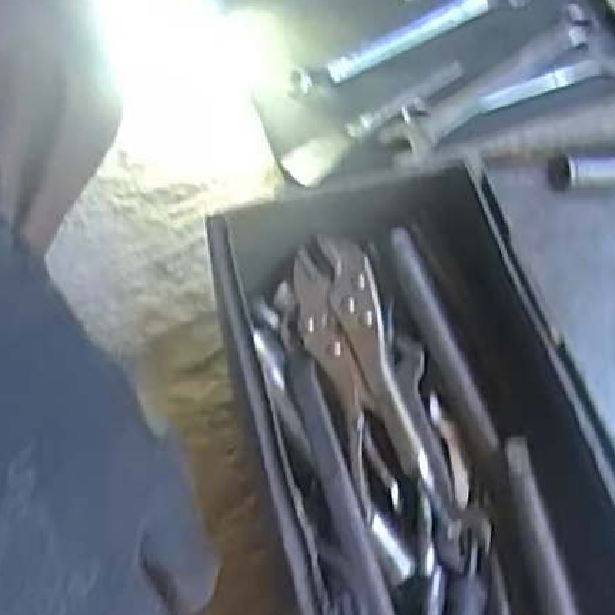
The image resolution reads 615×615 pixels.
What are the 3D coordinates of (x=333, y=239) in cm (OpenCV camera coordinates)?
(1.7, -4.4, 55.6)

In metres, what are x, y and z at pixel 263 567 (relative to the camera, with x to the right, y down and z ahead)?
(-0.026, 0.156, 0.547)

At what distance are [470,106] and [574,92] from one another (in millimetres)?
93

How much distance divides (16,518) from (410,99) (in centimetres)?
59.5

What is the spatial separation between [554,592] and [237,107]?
45.0 centimetres

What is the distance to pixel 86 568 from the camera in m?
0.180

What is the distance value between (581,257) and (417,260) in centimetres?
9.8

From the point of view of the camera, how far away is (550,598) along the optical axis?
16.80 inches

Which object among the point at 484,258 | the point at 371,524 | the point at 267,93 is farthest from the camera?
the point at 267,93

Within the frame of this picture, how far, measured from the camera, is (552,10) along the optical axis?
0.748m

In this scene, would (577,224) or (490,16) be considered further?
(490,16)

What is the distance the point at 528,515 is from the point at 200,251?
32.4cm

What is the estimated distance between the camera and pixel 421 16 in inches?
29.45

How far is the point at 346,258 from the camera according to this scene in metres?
0.549

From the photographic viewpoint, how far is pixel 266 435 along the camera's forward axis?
425 millimetres

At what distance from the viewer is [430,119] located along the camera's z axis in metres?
0.690

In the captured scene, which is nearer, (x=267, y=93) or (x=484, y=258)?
(x=484, y=258)

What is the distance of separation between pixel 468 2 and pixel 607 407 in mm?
425

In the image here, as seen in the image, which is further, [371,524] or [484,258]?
[484,258]

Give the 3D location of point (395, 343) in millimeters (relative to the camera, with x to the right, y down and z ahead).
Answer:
(53, 21, 524)

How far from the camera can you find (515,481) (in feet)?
1.487

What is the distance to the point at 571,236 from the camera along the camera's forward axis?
20.66 inches

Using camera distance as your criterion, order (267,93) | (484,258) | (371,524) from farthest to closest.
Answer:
(267,93)
(484,258)
(371,524)
